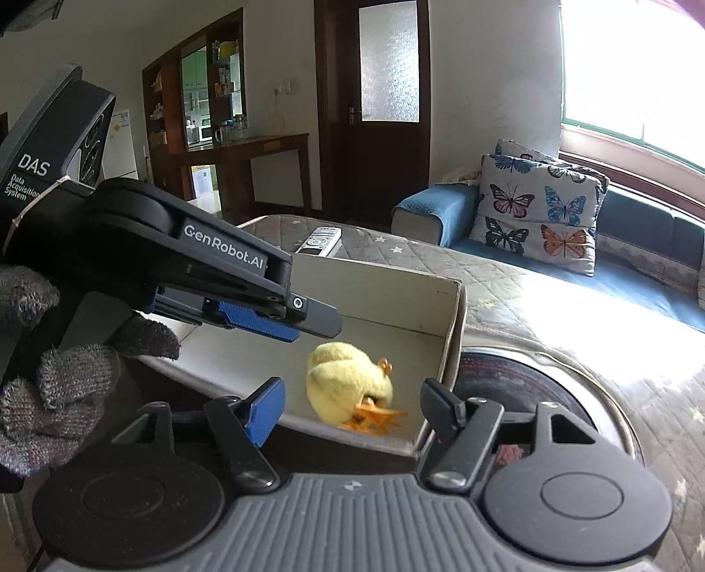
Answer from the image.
How far away from the viewer does pixel [536, 192] sit?
[A] 4.1 feet
[B] 5.9 feet
[A] 4.1 feet
How far away from the viewer does pixel [472, 194] sit?
[A] 2.4 feet
[B] 4.7 feet
[B] 4.7 feet
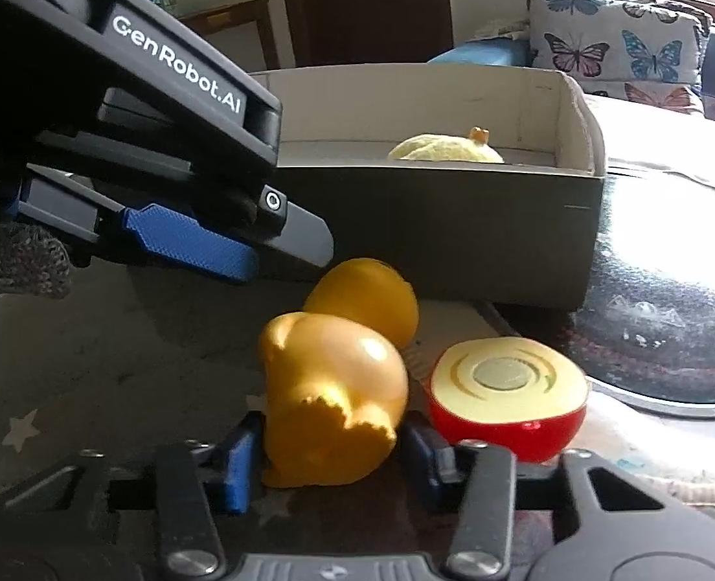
How far away from the viewer does pixel [309, 372] sit?
[A] 0.5 feet
[B] 0.2 feet
[C] 0.1 feet
[A] 0.5 feet
How far away from the viewer does pixel [609, 250] sit?
[A] 0.8 feet
[B] 0.6 feet
[C] 1.2 feet
[A] 0.8 feet
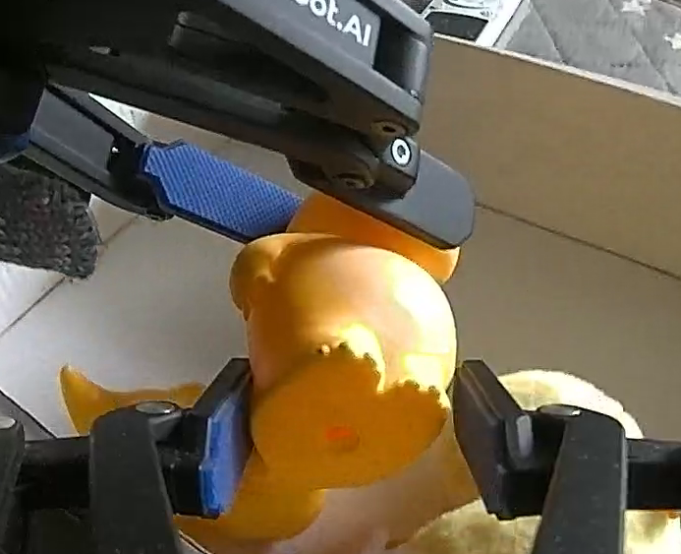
How far away from the viewer does pixel [486, 473] sit?
[A] 0.8 feet
[B] 0.2 feet
[C] 0.3 feet
[D] 0.5 feet
[C] 0.3 feet
How far away from the viewer does pixel [23, 271] sit?
[A] 0.8 feet
[B] 1.4 feet
[C] 0.5 feet
[D] 0.3 feet
[A] 0.8 feet
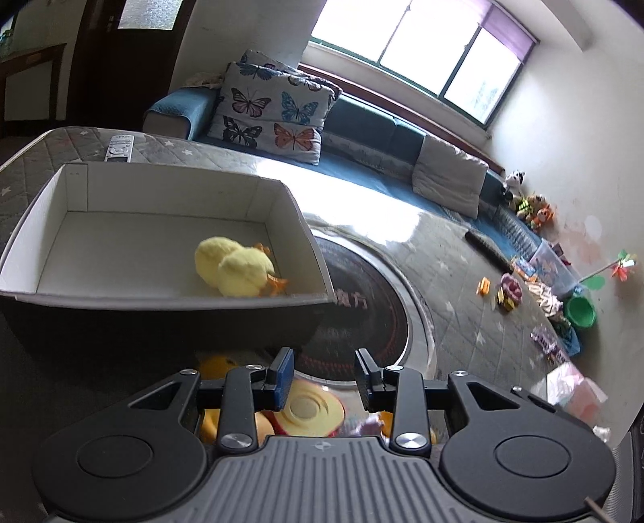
How far away from the viewer does pixel [382, 388] sit?
[A] 0.3 feet
[B] 0.2 feet
[A] 0.3 feet
How far away from the viewer does pixel [480, 334] sit?
[A] 2.4 feet
[B] 1.4 feet
[B] 1.4 feet
